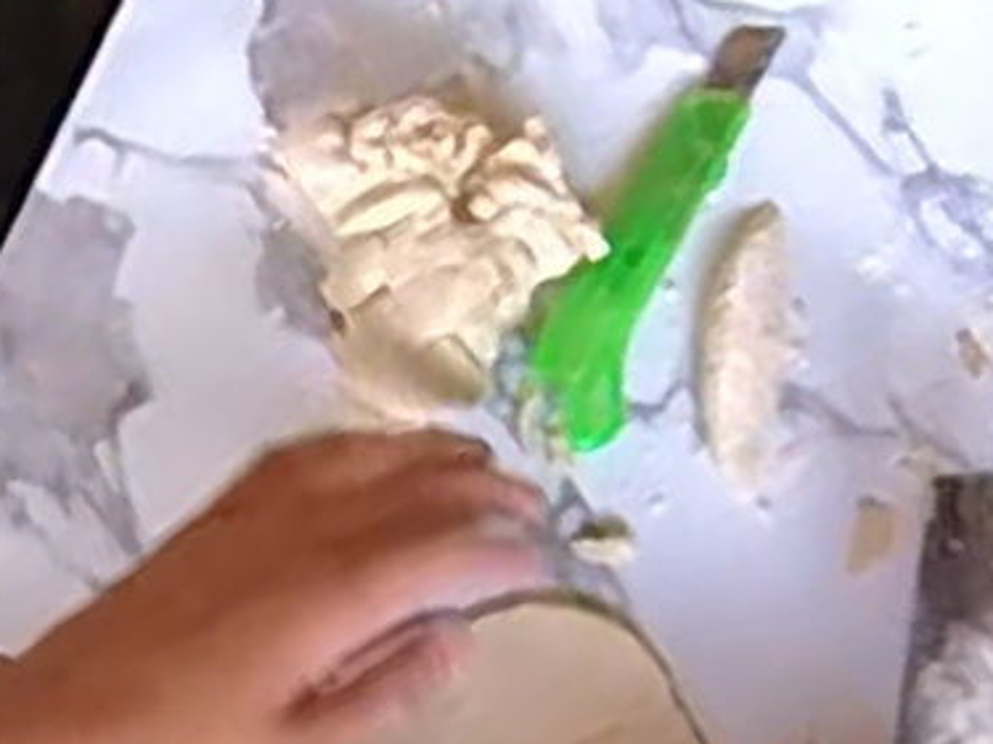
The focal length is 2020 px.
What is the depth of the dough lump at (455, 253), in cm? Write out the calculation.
Edge pixels: (383, 101), (487, 401)
Actual size ≈ 10.5 cm
Size in the image = sqrt((487 - 383)^2 + (401 - 101)^2) = 318 px
Depth = focal length * actual size / size in the image = 2020 * 10.5 / 318 = 66.7 cm
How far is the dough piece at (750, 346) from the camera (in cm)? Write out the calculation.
Edge pixels: (757, 205), (740, 490)
Actual size ≈ 9.6 cm
Size in the image = sqrt((757 - 740)^2 + (490 - 205)^2) = 286 px
Depth = focal length * actual size / size in the image = 2020 * 9.6 / 286 = 67.8 cm
